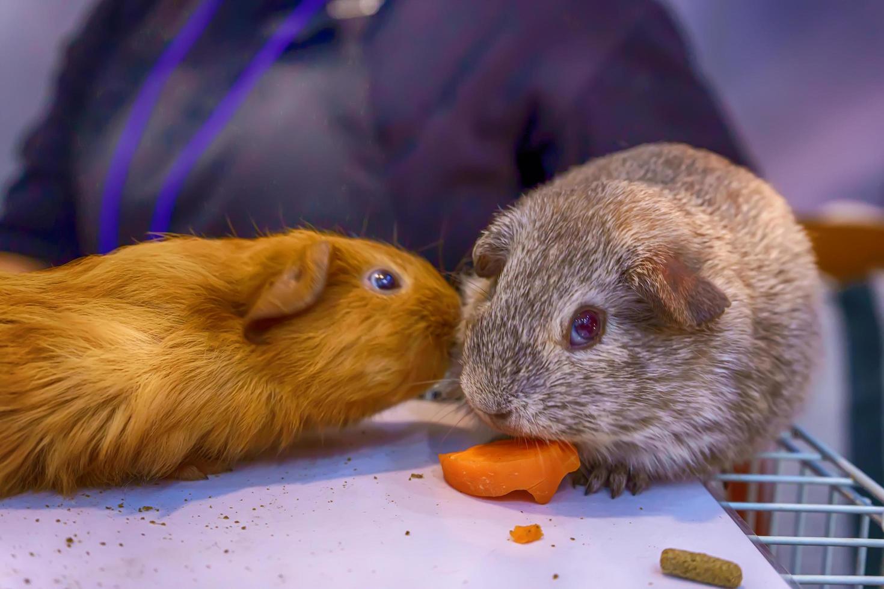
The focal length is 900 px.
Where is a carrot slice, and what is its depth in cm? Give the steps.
Location: (510, 468)
Edges: (443, 472), (579, 464)
Span in pixels = sqrt((579 - 443)^2 + (472 - 464)^2) = 136 px
Real span ≈ 4.0 cm
Distance = focal length * real span / span in pixels = 900 * 4.0 / 136 = 26.5 cm
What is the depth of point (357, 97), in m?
0.345
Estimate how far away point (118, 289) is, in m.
0.261
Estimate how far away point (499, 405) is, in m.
0.261
